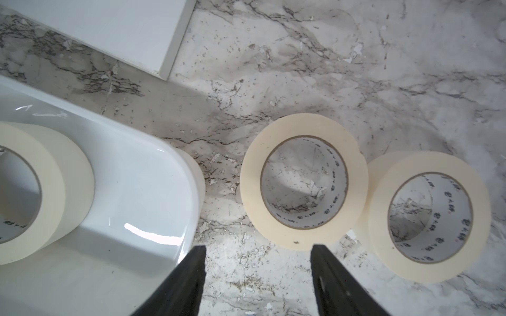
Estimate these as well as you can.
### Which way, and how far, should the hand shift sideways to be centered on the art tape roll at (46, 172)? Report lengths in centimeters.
Left: 17.4 cm.

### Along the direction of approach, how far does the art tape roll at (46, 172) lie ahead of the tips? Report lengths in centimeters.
6.3 cm.

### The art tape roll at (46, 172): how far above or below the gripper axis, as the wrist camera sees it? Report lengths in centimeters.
Up: 1.1 cm.

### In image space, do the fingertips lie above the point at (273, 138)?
No.

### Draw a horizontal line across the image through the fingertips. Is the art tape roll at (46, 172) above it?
Yes.

